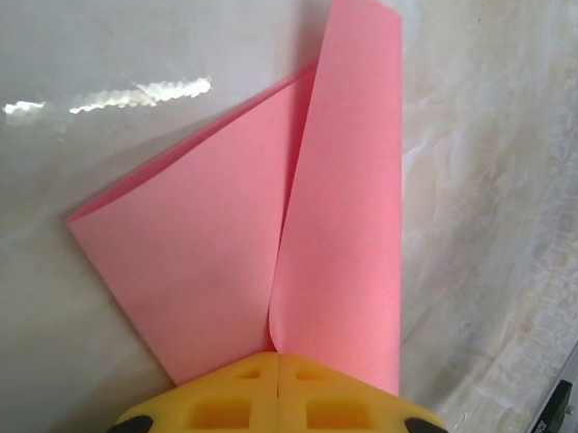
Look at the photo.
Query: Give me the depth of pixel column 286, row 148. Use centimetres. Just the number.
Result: 7.9
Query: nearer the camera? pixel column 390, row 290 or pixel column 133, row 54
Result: pixel column 133, row 54
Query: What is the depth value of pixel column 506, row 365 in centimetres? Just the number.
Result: 25.9
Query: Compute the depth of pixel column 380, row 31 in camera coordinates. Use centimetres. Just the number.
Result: 8.0
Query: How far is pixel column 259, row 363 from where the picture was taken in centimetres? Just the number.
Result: 8.3
